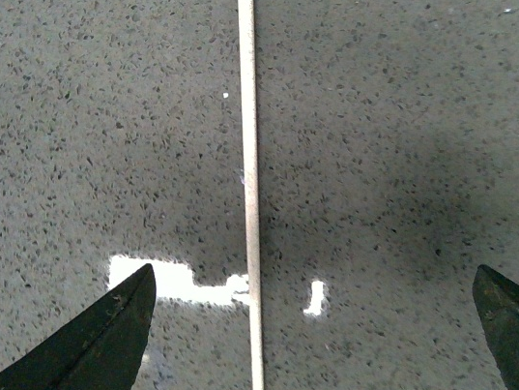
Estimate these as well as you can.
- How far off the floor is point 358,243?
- 0.0 centimetres
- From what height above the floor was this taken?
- 17.8 centimetres
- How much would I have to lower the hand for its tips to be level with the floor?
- 7.7 centimetres
